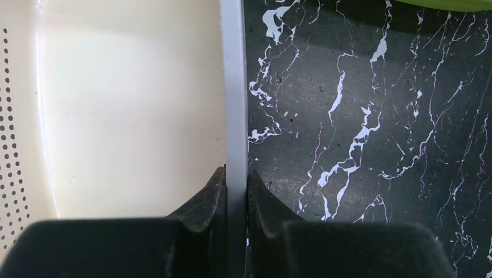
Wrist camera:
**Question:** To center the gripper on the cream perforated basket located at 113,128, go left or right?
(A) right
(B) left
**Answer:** B

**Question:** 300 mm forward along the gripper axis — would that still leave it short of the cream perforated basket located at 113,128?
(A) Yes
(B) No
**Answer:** B

